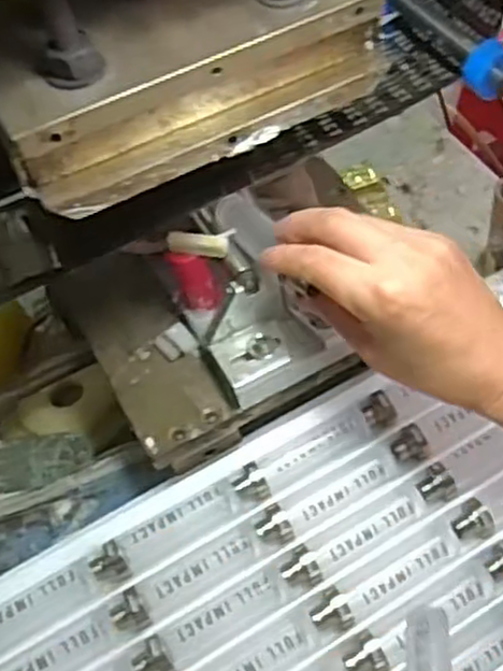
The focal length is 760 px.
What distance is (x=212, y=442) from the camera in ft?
1.382

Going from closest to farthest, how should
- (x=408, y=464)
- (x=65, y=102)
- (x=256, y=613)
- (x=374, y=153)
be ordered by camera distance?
(x=65, y=102) < (x=256, y=613) < (x=408, y=464) < (x=374, y=153)

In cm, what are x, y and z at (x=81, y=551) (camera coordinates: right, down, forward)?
(-8.9, 11.6, 41.4)

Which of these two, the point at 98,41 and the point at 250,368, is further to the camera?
the point at 250,368

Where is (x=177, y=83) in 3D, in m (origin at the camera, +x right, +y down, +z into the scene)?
(-0.028, -0.102, 0.321)

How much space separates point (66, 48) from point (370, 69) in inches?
5.32

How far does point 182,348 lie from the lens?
44.8cm

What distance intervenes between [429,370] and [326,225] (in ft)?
0.265

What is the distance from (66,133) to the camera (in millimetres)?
313

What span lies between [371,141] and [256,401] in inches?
14.35

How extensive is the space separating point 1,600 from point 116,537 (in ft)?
0.210

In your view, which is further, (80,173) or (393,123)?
(393,123)

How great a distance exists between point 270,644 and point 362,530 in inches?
2.91

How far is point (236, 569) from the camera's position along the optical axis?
0.395m

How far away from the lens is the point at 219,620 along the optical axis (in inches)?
14.83

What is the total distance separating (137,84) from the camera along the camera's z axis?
31.9 centimetres

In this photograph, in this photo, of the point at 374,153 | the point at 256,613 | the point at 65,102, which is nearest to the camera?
the point at 65,102

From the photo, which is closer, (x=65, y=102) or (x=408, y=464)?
(x=65, y=102)

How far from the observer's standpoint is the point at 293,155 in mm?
383

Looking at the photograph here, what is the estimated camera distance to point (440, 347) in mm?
327

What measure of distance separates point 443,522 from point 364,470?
2.01 inches

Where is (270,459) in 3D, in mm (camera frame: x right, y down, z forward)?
(12, 70, 420)

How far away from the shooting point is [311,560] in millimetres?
388
